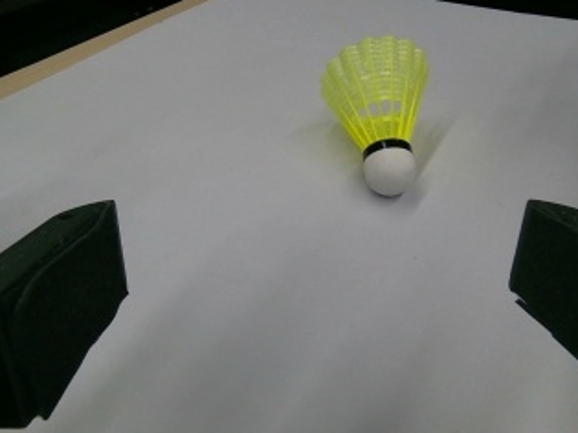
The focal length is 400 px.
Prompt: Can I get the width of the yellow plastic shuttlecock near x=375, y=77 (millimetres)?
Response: Approximately 49 millimetres.

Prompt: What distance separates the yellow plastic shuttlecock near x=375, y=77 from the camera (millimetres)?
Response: It's 216 millimetres away.

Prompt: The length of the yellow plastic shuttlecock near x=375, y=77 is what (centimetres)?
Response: About 7.5 centimetres, I think.

